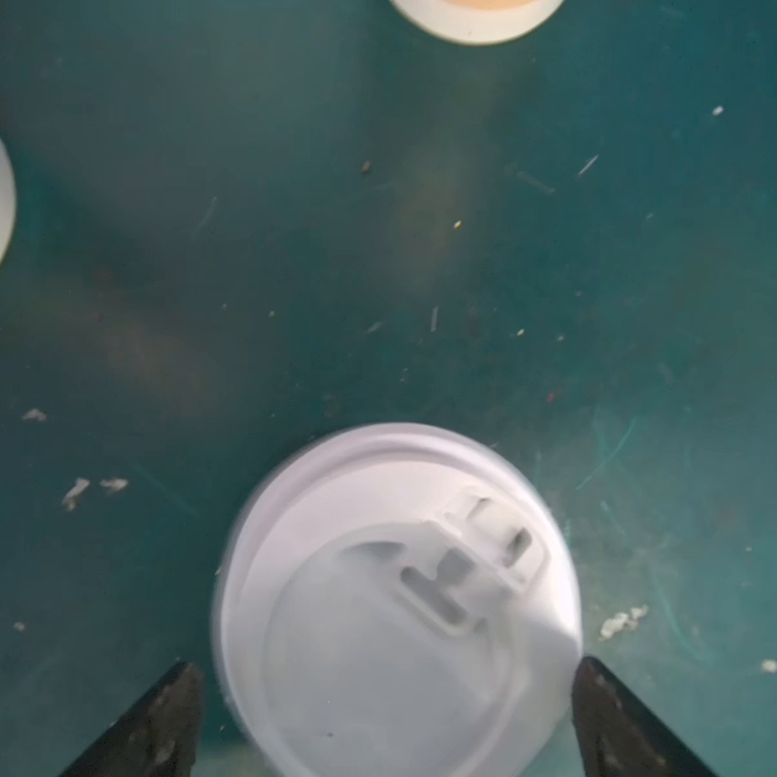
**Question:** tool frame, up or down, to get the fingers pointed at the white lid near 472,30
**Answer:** Up

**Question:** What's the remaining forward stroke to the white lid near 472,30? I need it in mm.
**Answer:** 79 millimeters

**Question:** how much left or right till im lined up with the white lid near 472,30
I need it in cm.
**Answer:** Right by 2.3 centimeters

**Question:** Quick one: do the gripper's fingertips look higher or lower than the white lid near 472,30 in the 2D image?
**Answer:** Lower

